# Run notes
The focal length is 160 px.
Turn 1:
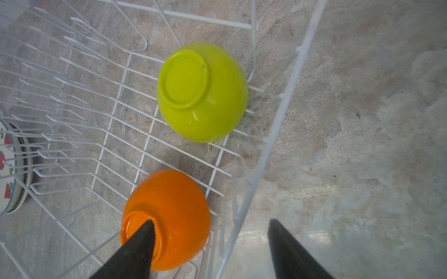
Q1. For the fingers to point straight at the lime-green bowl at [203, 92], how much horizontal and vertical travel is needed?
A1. 0.006m to the left, 0.060m up

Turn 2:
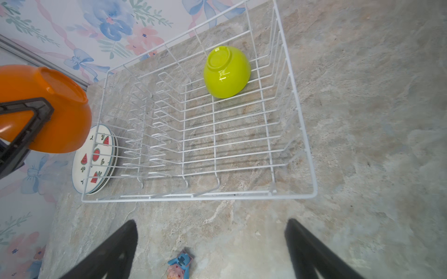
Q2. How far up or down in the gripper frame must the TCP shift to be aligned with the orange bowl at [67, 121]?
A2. 0.021m up

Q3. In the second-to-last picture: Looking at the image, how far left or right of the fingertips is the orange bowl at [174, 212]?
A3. 0.038m to the left

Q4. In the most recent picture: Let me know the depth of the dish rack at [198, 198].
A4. 0.227m

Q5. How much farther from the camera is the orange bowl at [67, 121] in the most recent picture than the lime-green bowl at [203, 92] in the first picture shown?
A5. 0.050m

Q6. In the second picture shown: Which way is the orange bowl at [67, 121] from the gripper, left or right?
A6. left

